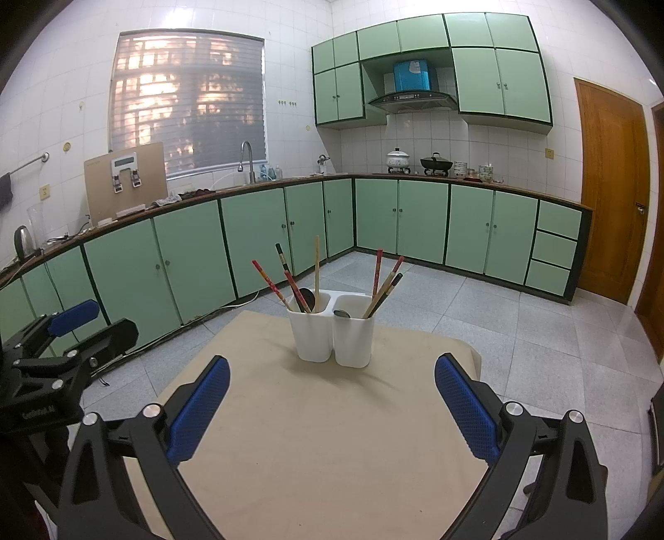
Distance from camera to point 542,254 minus distance to the metal spoon @ 341,314: what is it? Roughly is fine. Reply in plain English.
Point 542,254 is more remote from the camera than the metal spoon @ 341,314 by 102 centimeters.

Please estimate how far point 465,143 lies from the metal spoon @ 341,314. Roughly is fine. Reply in plain English.
The actual distance between point 465,143 and the metal spoon @ 341,314 is close to 242 centimeters.

How far does point 206,201 sit from point 500,356? Roughly is fine. Reply in plain English.
The distance of point 500,356 from point 206,201 is about 184 centimeters.

With point 500,356 as zero, what's the depth of point 174,134? Roughly is fine. Reply in plain English.
The distance from the camera to point 174,134 exceeds that to point 500,356 by 33 centimeters.

What is the true 3D distance from point 542,254 to point 392,356? Roughly is fine. Reply in plain English.
A string stretched from point 542,254 to point 392,356 would measure 177 centimeters.

